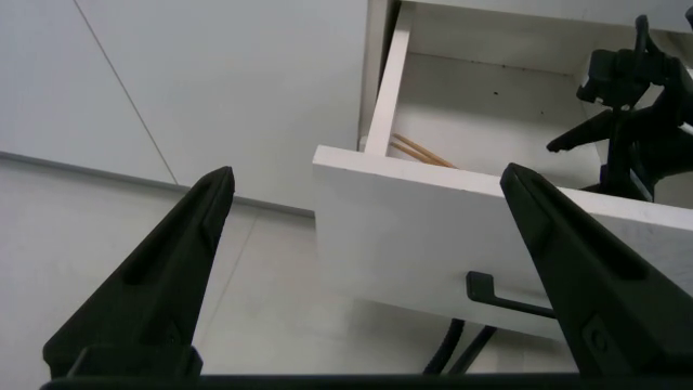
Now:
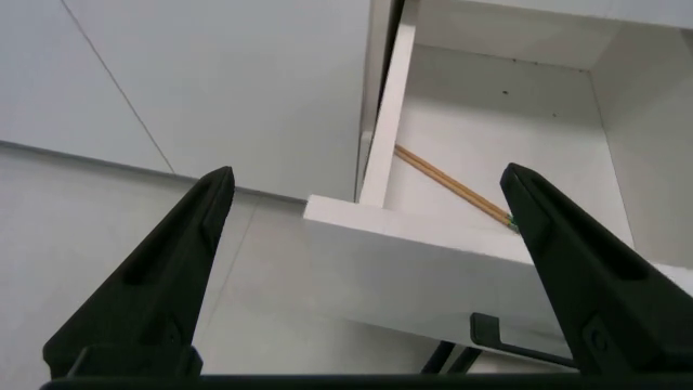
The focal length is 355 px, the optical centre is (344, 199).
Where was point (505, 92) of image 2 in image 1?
[495, 93]
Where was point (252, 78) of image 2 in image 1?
[255, 85]
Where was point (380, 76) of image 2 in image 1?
[376, 80]
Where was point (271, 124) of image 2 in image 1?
[272, 130]
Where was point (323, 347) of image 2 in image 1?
[324, 351]
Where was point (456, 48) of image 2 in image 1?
[447, 57]
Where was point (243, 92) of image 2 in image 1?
[245, 99]
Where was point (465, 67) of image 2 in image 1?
[456, 75]
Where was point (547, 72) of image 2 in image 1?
[534, 77]
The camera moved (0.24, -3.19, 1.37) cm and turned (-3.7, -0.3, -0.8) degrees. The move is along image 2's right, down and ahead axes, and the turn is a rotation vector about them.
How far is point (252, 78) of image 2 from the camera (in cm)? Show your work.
In image 1: (255, 85)
Lens distortion: small
Without the rotation = (255, 85) rotated by (3.7, 0.3, 0.8) degrees = (257, 58)
Parallax in y = 58 - 78 = -20 px
Pixels from centre = 58 - 199 = -141 px
Depth = (focal length * move down - pixels from centre * move ahead) / parallax = (355 * (-3.19) - (-141) * 1.37) / (-20) = (-1132.45 - (-193.17)) / (-20) = -939.28 / (-20) = 47.0 cm
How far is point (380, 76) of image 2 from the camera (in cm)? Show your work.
In image 1: (376, 80)
Lens distortion: small
Without the rotation = (376, 80) rotated by (3.7, 0.3, 0.8) degrees = (381, 54)
Parallax in y = 54 - 76 = -22 px
Pixels from centre = 54 - 199 = -145 px
Depth = (focal length * move down - pixels from centre * move ahead) / parallax = (355 * (-3.19) - (-145) * 1.37) / (-22) = (-1132.45 - (-198.65)) / (-22) = -933.8 / (-22) = 42.4 cm
